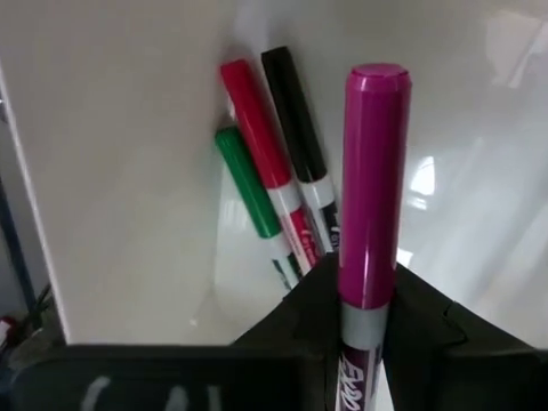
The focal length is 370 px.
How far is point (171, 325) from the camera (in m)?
0.16
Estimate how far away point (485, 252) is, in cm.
14.9
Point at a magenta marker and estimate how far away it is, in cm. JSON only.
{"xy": [378, 81], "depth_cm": 5.8}
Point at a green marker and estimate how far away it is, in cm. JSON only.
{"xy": [228, 140], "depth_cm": 13.4}
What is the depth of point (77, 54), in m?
0.07
